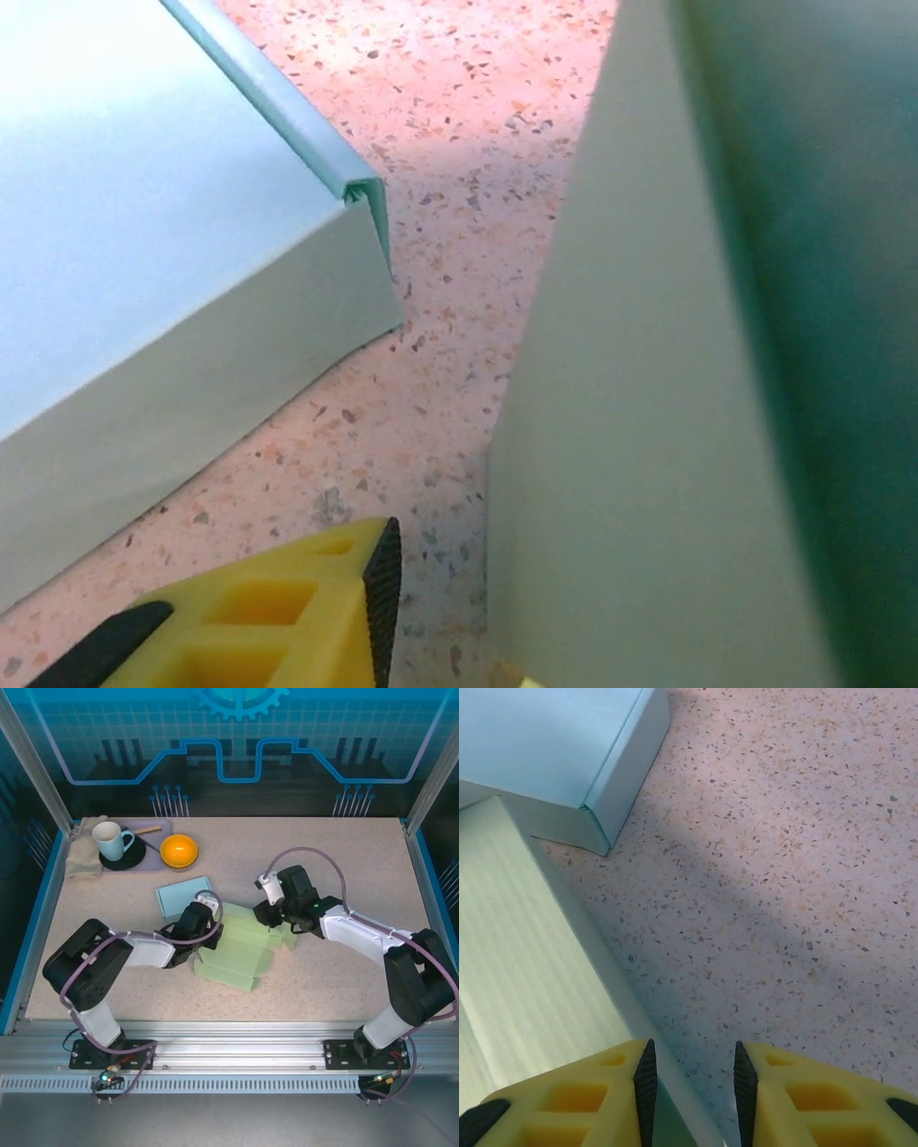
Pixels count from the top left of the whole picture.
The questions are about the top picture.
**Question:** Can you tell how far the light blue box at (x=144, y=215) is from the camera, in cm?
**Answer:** It's roughly 8.7 centimetres from the lens.

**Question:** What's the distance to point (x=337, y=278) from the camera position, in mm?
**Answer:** It's 100 millimetres away.

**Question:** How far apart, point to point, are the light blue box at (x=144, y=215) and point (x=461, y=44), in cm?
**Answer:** Best guess: 11.0 centimetres.

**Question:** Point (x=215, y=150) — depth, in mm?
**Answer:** That's 92 millimetres.

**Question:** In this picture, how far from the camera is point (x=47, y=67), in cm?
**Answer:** Roughly 9.7 centimetres from the viewpoint.

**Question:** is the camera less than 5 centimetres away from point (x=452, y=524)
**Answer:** no

